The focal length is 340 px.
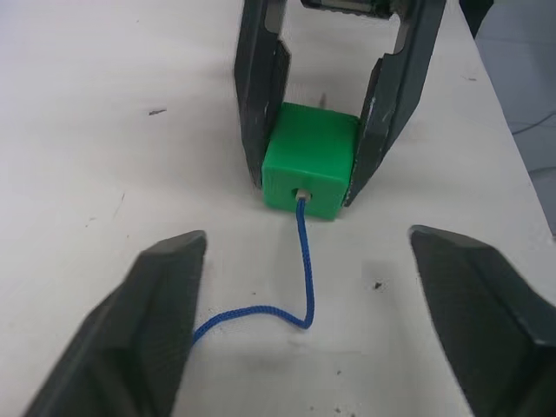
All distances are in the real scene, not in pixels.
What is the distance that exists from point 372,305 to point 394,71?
0.073 meters

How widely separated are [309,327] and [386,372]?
0.084ft

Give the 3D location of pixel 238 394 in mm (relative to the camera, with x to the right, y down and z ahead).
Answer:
(-11, 54, 98)

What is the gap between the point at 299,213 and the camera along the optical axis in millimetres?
116

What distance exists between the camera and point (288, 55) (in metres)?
0.117

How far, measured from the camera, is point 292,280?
116 mm

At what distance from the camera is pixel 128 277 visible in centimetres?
6.7

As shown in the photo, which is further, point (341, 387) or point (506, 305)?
point (341, 387)

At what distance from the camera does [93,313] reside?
6.2cm

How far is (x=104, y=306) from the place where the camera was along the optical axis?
6.2 cm

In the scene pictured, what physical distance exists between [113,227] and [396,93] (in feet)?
0.358

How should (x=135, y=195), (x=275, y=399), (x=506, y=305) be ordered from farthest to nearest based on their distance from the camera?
(x=135, y=195) > (x=275, y=399) > (x=506, y=305)

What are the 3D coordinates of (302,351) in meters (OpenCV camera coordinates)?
(0.008, 0.044, 0.104)

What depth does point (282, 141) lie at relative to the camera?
116mm

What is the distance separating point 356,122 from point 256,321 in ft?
0.255

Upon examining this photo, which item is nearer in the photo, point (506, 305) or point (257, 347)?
point (506, 305)

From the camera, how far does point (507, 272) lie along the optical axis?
66 mm

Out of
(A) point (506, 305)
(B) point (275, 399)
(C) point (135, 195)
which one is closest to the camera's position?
(A) point (506, 305)

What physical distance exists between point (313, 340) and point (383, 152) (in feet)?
0.207

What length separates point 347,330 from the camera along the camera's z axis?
0.351 feet

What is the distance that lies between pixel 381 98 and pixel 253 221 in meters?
0.061

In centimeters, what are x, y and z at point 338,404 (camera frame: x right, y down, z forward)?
(1.7, 5.6, 9.7)
